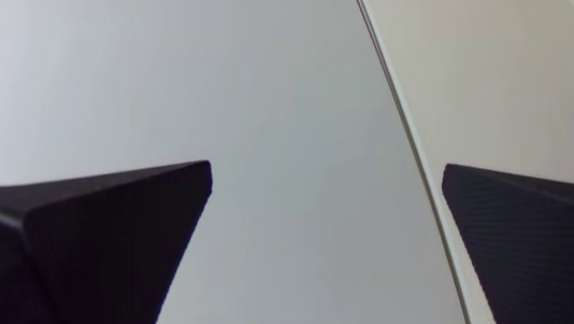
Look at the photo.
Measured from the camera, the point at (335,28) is 64 centimetres away.
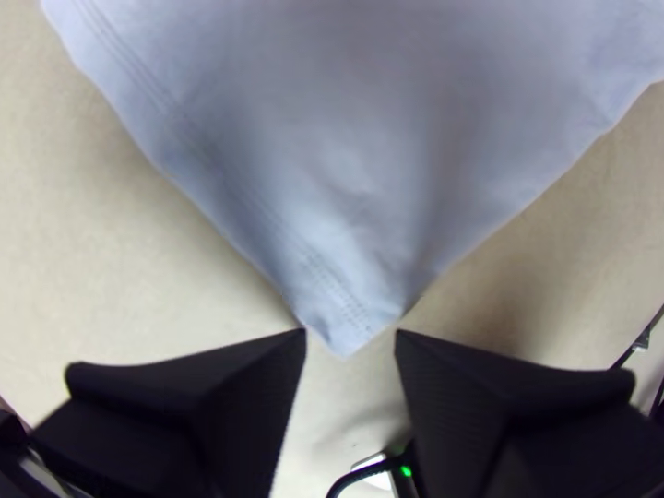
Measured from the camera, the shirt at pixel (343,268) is 11 centimetres away.
